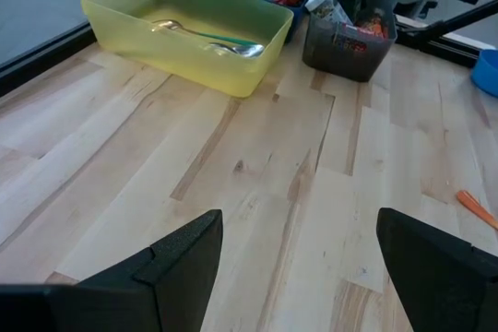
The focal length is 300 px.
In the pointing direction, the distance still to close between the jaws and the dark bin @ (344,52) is 16.1 inches.
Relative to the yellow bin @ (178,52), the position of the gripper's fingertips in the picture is lower.
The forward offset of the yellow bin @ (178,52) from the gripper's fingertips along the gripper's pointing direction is 12.5 inches.
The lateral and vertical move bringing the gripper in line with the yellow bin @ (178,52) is 5.4 inches left and 2.6 inches up.
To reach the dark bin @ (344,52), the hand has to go right.
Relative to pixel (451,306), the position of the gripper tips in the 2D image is higher.
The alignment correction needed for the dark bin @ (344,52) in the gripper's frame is 3.9 inches right and 2.7 inches up.
